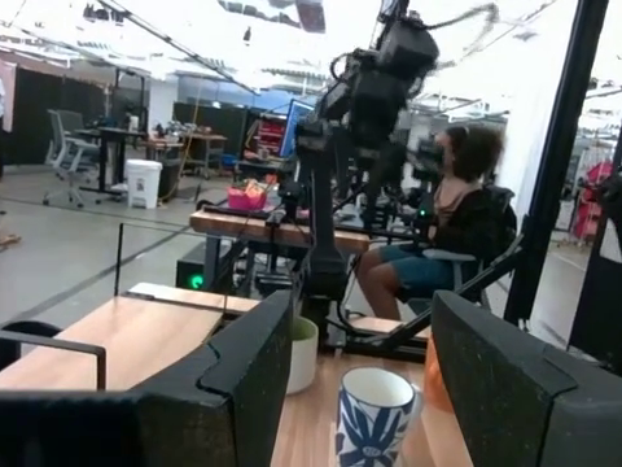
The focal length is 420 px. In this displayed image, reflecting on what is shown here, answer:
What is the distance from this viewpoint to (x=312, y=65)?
205.58 inches

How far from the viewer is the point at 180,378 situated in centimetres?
6.3

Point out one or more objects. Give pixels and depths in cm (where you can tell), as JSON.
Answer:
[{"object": "blue-flowered mug", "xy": [376, 415], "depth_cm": 42.5}, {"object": "person", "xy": [458, 221]}]

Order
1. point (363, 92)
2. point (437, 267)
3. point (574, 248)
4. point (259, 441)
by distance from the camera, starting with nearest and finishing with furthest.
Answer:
point (259, 441), point (363, 92), point (437, 267), point (574, 248)

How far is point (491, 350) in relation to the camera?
0.246 ft

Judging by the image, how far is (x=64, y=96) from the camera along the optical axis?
5.456m

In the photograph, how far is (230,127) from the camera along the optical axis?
5.510 m

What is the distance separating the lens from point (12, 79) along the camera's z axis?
5.169m

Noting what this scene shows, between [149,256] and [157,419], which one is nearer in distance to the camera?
[157,419]

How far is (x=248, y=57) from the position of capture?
526.3 cm

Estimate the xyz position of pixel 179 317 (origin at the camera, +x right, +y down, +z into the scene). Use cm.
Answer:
(-22.3, 14.2, 72.4)

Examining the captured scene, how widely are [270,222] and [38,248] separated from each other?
2949mm

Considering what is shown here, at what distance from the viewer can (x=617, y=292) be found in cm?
253.7

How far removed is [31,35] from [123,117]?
4.406 ft

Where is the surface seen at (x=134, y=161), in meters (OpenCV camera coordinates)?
(-2.166, -0.883, 5.245)

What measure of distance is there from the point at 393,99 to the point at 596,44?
0.387 meters

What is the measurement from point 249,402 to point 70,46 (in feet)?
21.115

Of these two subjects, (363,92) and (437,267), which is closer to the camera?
(363,92)
